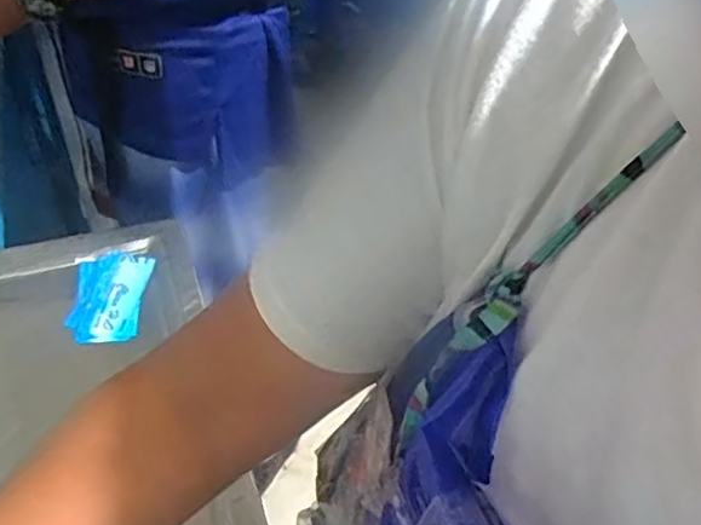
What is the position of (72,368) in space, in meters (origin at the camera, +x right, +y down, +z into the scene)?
(-0.238, 0.090, 0.577)

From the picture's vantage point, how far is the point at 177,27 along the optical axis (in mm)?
746

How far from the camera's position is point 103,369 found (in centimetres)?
58.3

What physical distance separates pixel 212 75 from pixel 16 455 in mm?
464

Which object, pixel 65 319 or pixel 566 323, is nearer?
pixel 566 323

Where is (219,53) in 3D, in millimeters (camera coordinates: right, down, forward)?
(-145, -229, 782)

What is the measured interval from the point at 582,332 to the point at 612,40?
85mm

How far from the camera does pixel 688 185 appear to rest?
0.182 meters

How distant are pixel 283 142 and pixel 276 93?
67 millimetres

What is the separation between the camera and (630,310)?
0.632 ft

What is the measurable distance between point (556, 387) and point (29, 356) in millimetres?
504

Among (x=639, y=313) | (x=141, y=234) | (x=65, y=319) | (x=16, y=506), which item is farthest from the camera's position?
(x=141, y=234)

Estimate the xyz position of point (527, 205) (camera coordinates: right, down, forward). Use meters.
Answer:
(0.056, -0.018, 0.227)

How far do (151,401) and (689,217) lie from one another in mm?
250

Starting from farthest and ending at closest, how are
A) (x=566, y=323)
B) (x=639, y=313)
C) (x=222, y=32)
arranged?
(x=222, y=32), (x=566, y=323), (x=639, y=313)

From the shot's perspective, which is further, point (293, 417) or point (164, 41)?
point (164, 41)

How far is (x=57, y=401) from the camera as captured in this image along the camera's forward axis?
558 mm

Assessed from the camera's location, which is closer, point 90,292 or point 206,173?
point 90,292

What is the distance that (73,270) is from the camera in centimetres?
65.4

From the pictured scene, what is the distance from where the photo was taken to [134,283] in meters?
0.648

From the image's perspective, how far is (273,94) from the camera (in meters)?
0.871

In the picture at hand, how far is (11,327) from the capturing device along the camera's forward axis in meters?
0.602

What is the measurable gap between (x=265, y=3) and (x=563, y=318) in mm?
681
